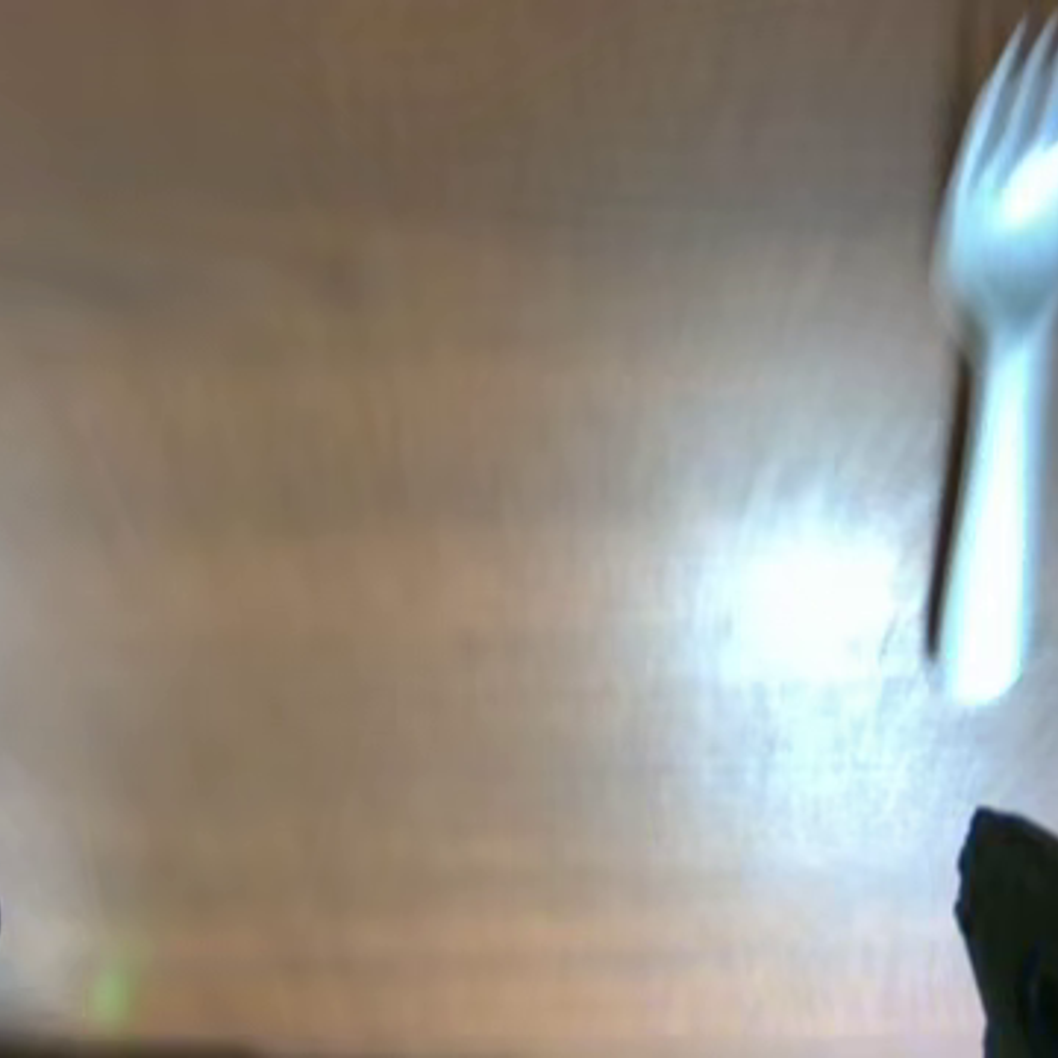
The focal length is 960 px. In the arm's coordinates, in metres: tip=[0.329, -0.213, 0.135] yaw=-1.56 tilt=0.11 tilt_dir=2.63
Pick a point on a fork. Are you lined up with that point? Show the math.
Fork: pixel (1018, 204)
Spot straight below the gripper: (490, 361)
Gap right in the picture: about 0.104 m
Gap up in the picture: about 0.039 m
Picture right, in the arm's axes = (cos(yaw), sin(yaw)) = (cos(-1.56), sin(-1.56)) = (0.011, -1.000)
Picture up, in the arm's axes = (-sin(yaw), cos(yaw)) = (1.000, 0.011)
Move = gap right * picture right + gap up * picture up = 0.104 * (0.011, -1.000) + 0.039 * (1.000, 0.011) = (0.040, -0.104) m
New position = tip + move = (0.329, -0.213) + (0.040, -0.104) = (0.369, -0.317) m
Distance to move = sqrt(0.040^2 + (-0.104)^2) = 0.111 m
Lined up (within 0.02 m)? 0.111 >= 0.02, so no
